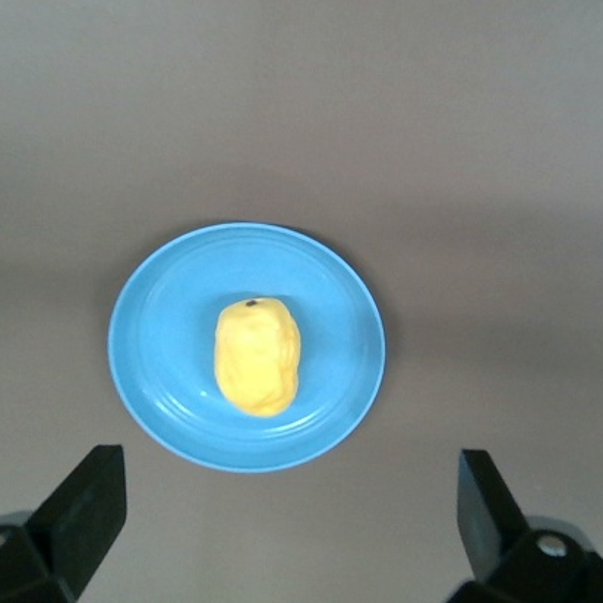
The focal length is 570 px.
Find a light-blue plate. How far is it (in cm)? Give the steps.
Position in the image: (218, 265)
Edge pixels: (109, 347), (384, 347)
Size in the image = 384 − 109 = 275 px
Real size ≈ 20.0 cm
Distance = focal length × real size / size in the image = 570 × 20.0 / 275 = 41.5 cm
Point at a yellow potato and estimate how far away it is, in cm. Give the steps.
Position in the image: (258, 350)
Edge pixels: (215, 357), (299, 357)
Size in the image = 299 − 215 = 84 px
Real size ≈ 5.7 cm
Distance = focal length × real size / size in the image = 570 × 5.7 / 84 = 38.7 cm
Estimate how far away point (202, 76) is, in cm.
37.8
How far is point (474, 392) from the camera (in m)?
0.449
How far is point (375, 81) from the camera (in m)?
0.381
